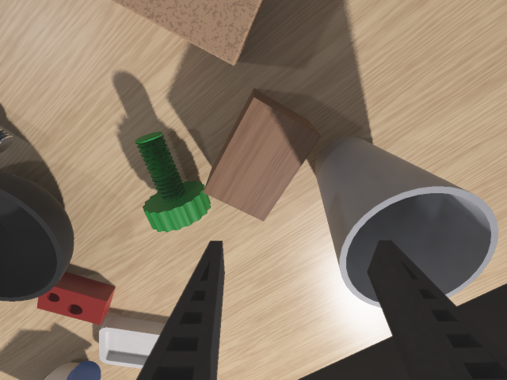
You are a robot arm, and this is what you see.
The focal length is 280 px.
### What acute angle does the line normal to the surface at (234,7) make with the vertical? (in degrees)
About 0°.

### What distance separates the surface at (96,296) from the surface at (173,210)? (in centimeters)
About 14.9 centimetres.

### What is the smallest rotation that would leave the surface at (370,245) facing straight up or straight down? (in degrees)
About 84°.

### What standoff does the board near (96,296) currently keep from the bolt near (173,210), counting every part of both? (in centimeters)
About 11.2 centimetres.

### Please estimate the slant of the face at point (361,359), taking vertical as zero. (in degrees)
About 0°.

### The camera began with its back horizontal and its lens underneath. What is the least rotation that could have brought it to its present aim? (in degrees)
About 26°.

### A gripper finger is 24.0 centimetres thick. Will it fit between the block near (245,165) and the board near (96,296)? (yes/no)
No.

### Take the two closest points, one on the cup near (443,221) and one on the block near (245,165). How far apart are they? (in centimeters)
About 1.8 centimetres.

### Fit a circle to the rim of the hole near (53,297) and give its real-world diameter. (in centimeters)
About 1.2 centimetres.

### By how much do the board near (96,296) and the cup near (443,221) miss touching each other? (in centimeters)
About 22.3 centimetres.

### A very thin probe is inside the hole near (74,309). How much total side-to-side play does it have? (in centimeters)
About 1.4 centimetres.

